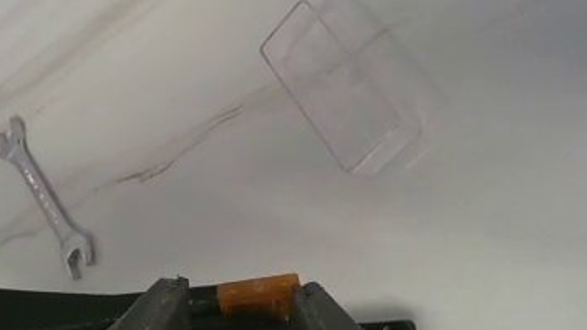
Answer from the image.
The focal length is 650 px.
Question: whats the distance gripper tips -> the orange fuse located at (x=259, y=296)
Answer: Roughly 0.3 inches.

